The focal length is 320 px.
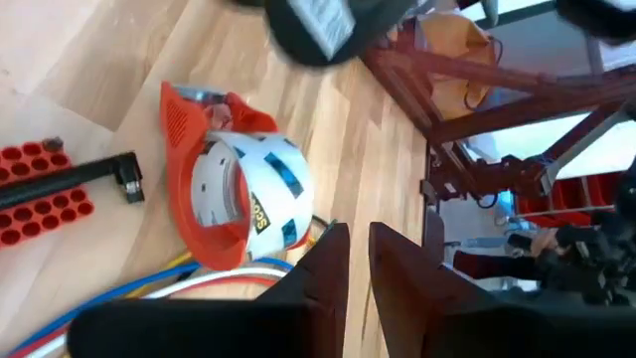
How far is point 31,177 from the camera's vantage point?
15.9 cm

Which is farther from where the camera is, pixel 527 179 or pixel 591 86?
pixel 527 179

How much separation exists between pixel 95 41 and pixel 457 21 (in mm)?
1297

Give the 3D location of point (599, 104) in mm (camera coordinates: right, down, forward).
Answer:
(396, -110, 451)

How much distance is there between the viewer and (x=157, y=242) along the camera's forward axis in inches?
8.40

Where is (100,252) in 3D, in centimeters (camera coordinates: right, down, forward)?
(-13.0, 4.1, 18.8)

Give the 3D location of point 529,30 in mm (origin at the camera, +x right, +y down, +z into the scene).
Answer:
(772, -563, 1179)

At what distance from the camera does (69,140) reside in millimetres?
186

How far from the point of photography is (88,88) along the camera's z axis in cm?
19.7

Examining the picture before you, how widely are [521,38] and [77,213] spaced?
145.7cm

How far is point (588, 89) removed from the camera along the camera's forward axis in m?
0.443

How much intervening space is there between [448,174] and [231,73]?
1.806 feet

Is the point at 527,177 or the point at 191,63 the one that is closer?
the point at 191,63

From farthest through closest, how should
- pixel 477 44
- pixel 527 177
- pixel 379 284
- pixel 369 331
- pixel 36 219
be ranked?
1. pixel 477 44
2. pixel 527 177
3. pixel 369 331
4. pixel 36 219
5. pixel 379 284

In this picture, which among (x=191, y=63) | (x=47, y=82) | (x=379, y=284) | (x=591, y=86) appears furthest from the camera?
(x=591, y=86)

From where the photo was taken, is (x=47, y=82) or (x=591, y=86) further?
(x=591, y=86)

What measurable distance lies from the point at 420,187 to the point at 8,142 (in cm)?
51.3

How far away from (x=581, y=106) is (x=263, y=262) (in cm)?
49.9

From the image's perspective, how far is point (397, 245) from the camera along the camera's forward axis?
0.083m

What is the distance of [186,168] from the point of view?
211mm

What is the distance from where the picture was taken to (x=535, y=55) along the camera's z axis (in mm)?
1152

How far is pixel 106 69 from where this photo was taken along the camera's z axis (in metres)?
0.207

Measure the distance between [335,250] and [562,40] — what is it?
4.643 feet
